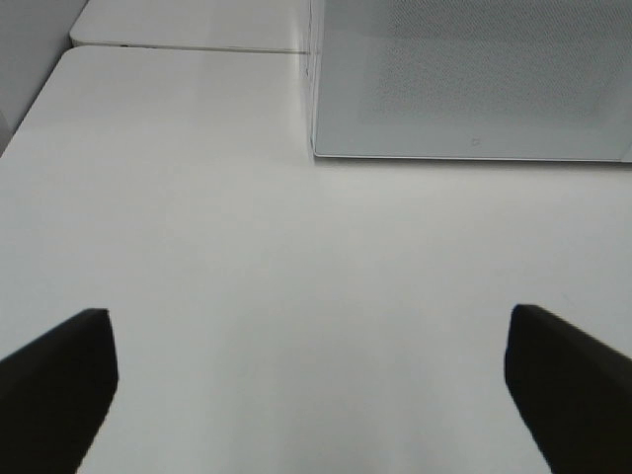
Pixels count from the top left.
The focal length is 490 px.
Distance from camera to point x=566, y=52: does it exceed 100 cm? No.
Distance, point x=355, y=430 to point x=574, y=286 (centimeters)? ~24.1 cm.
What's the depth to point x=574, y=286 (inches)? ~17.5 in.
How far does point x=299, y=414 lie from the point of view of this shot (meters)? ~0.361 m.
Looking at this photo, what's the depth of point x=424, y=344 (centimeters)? ~40.2 cm.
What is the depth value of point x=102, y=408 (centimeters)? ~11.3 cm.
